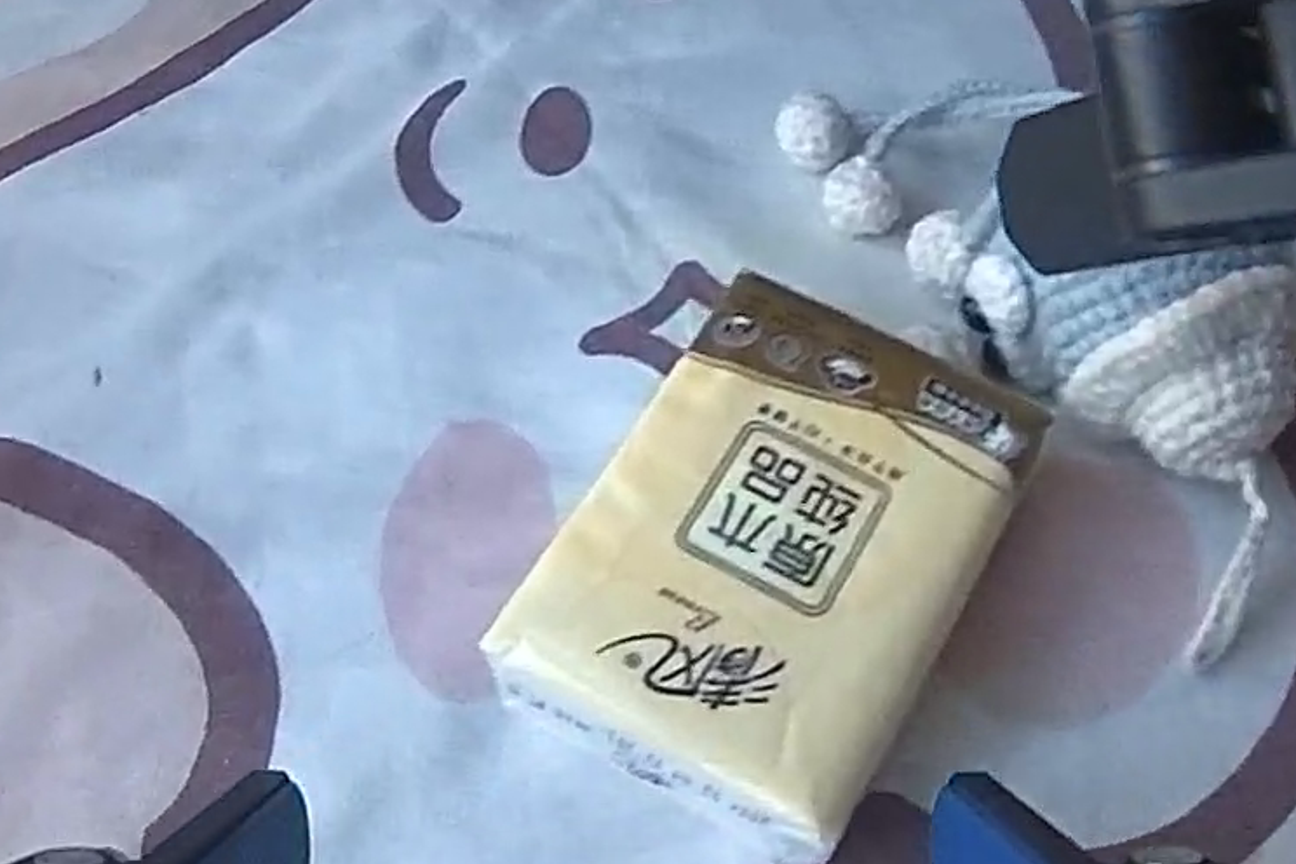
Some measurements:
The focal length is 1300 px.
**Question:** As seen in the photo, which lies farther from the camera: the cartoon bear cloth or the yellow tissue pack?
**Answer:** cartoon bear cloth

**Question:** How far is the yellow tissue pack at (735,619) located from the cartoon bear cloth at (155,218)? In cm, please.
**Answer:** 15.1

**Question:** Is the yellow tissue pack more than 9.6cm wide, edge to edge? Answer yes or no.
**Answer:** no

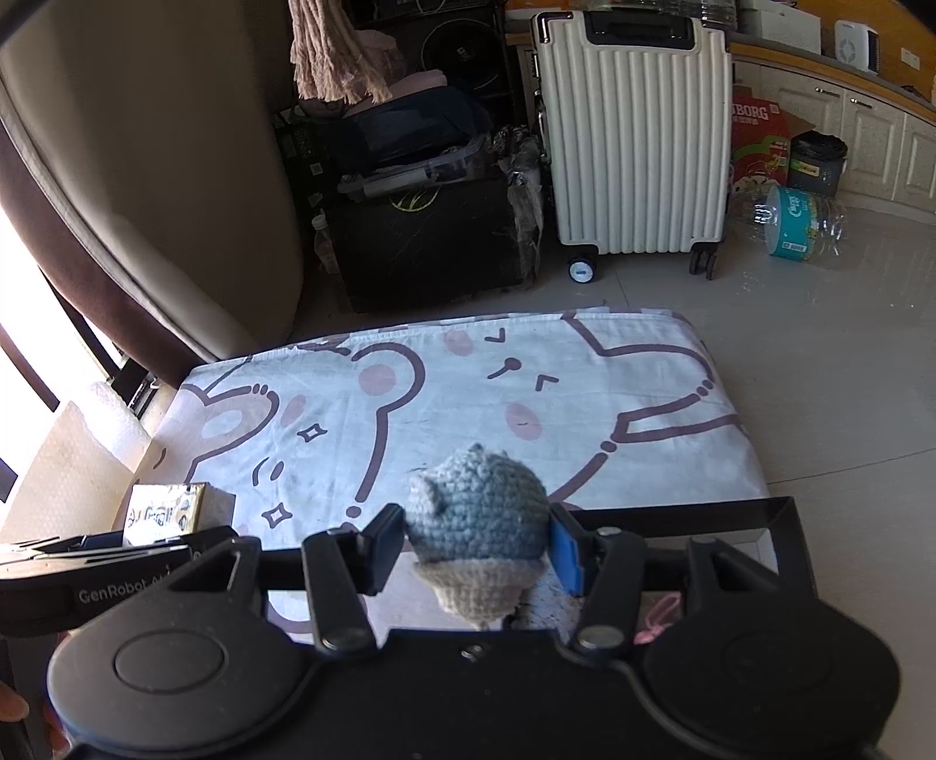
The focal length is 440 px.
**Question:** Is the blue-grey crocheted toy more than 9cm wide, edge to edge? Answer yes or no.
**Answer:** no

